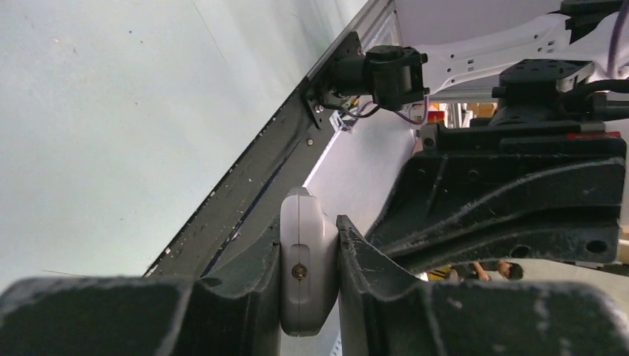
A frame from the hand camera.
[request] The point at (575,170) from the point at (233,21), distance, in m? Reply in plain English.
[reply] distance from the point at (575,170) to the point at (233,21) is roughly 0.353 m
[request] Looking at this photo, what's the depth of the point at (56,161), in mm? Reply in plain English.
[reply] The distance from the camera to the point at (56,161) is 242 mm.
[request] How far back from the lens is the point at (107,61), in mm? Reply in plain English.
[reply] The depth of the point at (107,61) is 263 mm.
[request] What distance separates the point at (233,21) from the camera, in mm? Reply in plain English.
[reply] The depth of the point at (233,21) is 363 mm.
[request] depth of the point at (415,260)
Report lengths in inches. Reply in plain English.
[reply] From the viewpoint of this photo, the point at (415,260) is 6.1 in away.
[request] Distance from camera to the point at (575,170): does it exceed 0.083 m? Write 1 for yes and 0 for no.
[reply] 1
